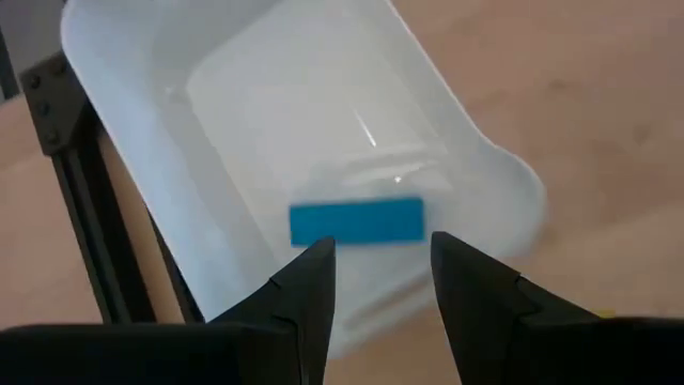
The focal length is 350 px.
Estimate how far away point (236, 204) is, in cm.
22.1
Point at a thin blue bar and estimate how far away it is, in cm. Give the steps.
Location: (358, 224)
Edges: (290, 223), (423, 219)
Size in pixels = √((423 - 290)² + (223 - 219)²) = 133 px
True size ≈ 7.4 cm
Depth = focal length × true size / size in pixels = 350 × 7.4 / 133 = 19.5 cm
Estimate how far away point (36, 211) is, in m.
0.255
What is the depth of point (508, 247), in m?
0.199
